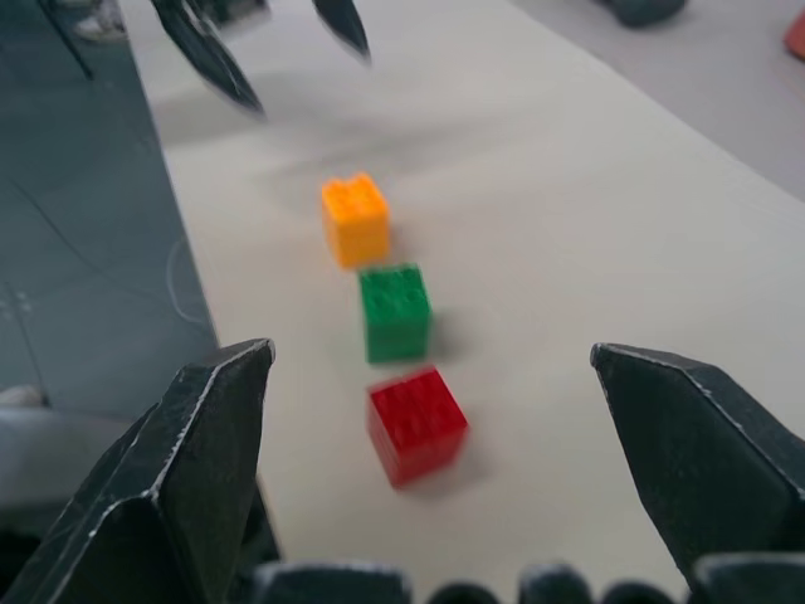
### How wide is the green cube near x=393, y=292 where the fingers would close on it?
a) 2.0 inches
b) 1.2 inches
b

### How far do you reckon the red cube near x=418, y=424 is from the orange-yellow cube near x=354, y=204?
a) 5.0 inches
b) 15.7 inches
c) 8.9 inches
a

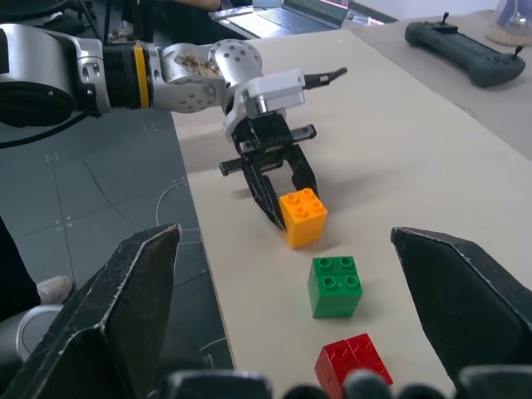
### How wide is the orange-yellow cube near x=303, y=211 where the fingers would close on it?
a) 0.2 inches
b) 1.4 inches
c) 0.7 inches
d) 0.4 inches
b

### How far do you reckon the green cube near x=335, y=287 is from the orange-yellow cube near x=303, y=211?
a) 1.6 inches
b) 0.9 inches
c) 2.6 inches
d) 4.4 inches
c

